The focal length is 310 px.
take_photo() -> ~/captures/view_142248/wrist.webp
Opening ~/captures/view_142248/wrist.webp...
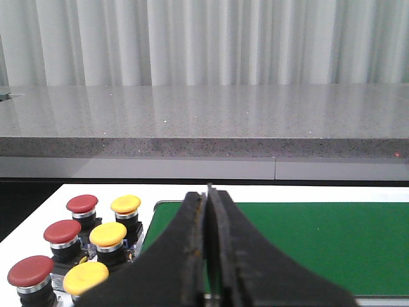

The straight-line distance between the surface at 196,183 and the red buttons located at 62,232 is 0.31 metres.
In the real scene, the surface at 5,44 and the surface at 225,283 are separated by 1.27 metres, point to point.
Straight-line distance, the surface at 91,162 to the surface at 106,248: 0.32 metres.
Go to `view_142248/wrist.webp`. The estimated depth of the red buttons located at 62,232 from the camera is 0.34 metres.
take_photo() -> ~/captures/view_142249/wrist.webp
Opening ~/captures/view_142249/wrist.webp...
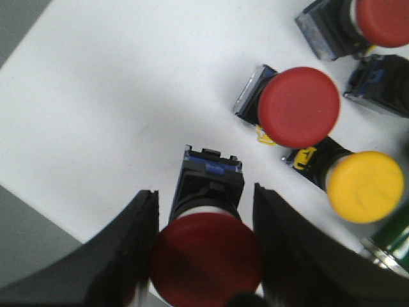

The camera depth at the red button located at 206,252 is 0.10 metres.
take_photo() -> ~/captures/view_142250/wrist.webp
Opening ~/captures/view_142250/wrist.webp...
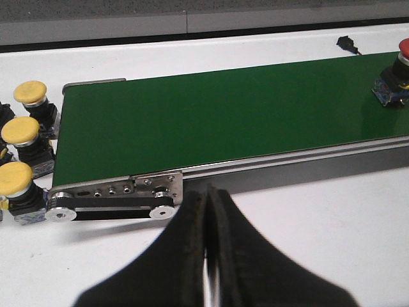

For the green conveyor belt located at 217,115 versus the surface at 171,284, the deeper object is the green conveyor belt located at 217,115.
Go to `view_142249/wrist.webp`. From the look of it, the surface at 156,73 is 0.21 metres from the camera.
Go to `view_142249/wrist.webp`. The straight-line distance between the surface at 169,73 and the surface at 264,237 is 0.14 metres.
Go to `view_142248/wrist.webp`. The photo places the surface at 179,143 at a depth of 0.58 metres.
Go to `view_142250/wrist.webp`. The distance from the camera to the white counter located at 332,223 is 0.36 metres.
